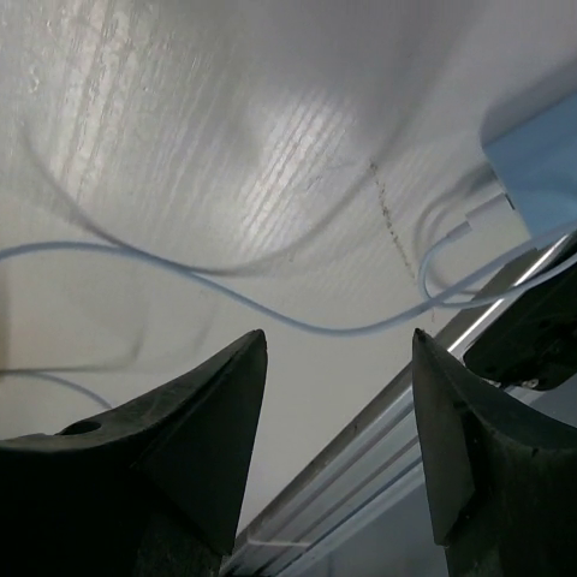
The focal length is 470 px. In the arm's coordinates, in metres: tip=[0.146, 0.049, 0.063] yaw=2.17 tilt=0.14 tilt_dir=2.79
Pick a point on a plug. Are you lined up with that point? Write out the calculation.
Plug: pixel (567, 156)
Going straight down, the gripper lands at: (325, 230)
Error right in the image ≈ 0.079 m
Error up in the image ≈ 0.040 m
Image right, in the arm's axes = (cos(yaw), sin(yaw)) = (cos(2.17), sin(2.17)) = (-0.564, 0.826)
Image up, in the arm's axes = (-sin(yaw), cos(yaw)) = (-0.826, -0.564)
Move = error right · image right + error up · image up = 0.079 · (-0.564, 0.826) + 0.040 · (-0.826, -0.564) = (-0.078, 0.043) m
Target = tip + move = (0.146, 0.049) + (-0.078, 0.043) = (0.068, 0.092) m
Length of the move = √((-0.078)² + 0.043²) = 0.089 m
Lined up (within 0.02 m)? 0.089 ≥ 0.02, so no
